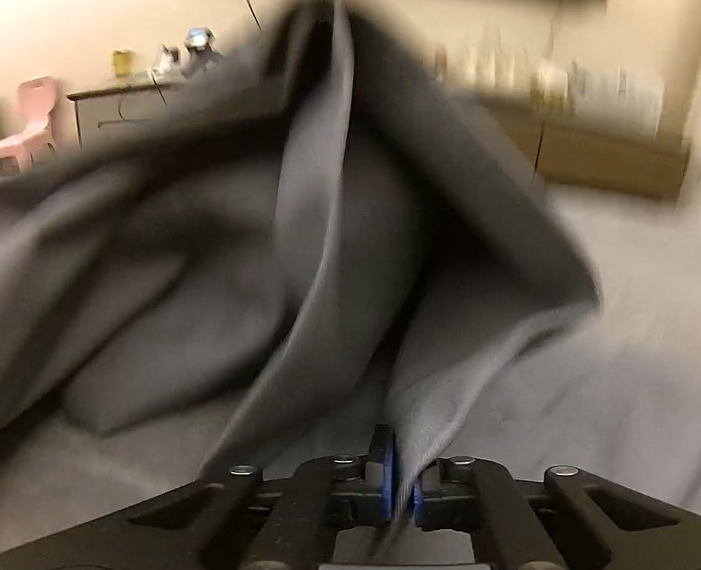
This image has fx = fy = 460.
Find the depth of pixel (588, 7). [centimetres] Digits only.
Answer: 135.3
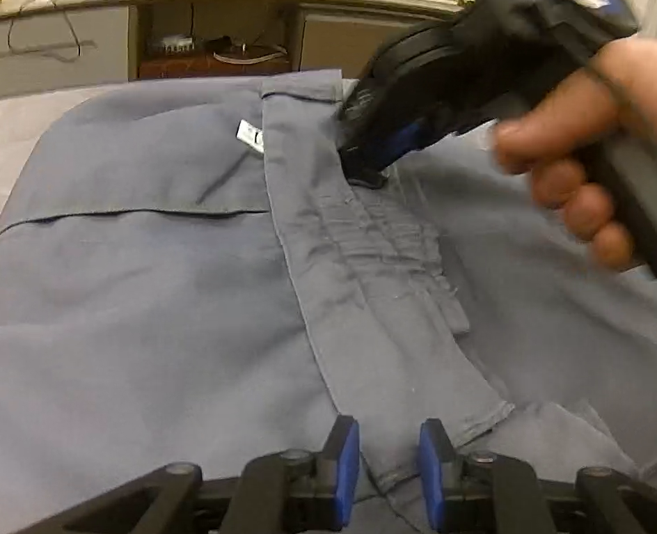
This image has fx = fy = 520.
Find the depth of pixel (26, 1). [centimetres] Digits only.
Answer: 120.3
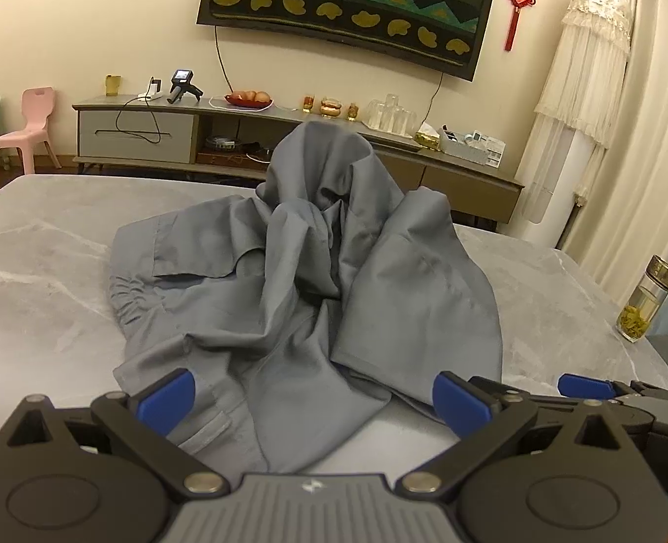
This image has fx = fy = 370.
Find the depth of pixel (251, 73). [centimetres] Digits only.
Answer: 160.0
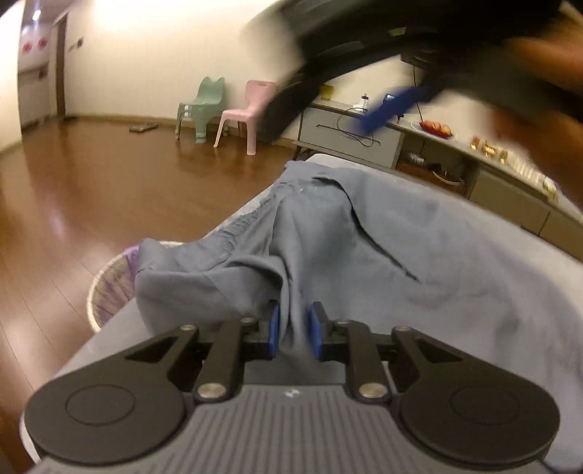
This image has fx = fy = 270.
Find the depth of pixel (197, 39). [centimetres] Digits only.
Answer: 169.3
